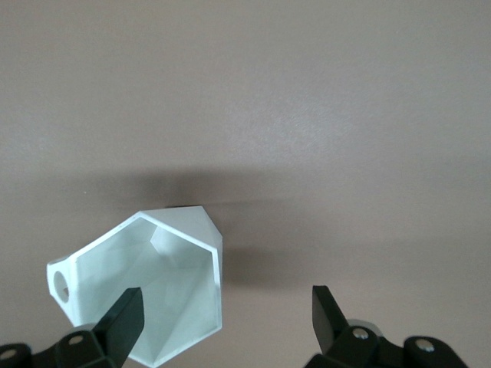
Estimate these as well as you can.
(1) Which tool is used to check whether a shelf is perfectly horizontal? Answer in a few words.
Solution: A spirit level
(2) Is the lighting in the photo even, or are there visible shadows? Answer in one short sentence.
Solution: There are soft shadows on the surface.
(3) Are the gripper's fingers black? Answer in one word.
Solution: Yes
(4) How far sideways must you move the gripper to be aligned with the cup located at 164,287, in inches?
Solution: left 2.0 inches
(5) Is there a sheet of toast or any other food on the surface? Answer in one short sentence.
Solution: No, there is no food in view.
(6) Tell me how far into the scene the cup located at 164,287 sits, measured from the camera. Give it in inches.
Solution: 8.6 inches
